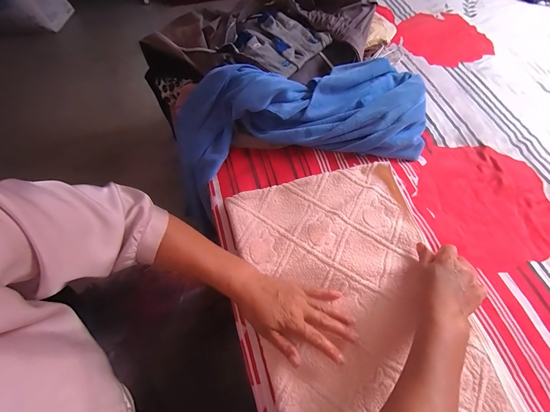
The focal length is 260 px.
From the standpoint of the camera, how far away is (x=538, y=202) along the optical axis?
49.1 centimetres

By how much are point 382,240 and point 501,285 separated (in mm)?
200

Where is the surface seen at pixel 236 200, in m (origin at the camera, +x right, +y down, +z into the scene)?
(-0.073, -0.010, 0.478)

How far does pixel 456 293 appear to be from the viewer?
0.341m

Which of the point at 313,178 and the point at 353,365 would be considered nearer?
the point at 353,365

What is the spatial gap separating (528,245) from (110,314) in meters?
0.718

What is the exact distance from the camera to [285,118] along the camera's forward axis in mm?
492

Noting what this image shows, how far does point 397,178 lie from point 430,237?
0.413 feet

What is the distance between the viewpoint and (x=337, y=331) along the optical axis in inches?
14.32

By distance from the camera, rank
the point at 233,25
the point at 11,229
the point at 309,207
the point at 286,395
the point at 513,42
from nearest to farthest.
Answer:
1. the point at 11,229
2. the point at 286,395
3. the point at 309,207
4. the point at 233,25
5. the point at 513,42

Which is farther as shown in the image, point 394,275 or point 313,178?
point 313,178

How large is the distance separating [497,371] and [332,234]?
0.289 metres

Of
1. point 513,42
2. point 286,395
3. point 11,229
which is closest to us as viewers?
point 11,229

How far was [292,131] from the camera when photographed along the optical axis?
511mm

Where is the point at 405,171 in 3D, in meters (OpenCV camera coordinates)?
(0.269, -0.070, 0.526)

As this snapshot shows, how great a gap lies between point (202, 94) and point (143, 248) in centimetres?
37.6

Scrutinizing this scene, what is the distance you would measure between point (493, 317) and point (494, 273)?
0.072 m

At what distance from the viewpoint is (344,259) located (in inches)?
16.67

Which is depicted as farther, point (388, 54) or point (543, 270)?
point (388, 54)

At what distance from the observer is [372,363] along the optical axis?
36.1 centimetres

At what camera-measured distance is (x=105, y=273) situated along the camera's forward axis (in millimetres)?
309

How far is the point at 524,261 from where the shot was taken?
1.443ft

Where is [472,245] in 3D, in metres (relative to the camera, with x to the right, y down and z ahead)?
(0.349, 0.070, 0.451)
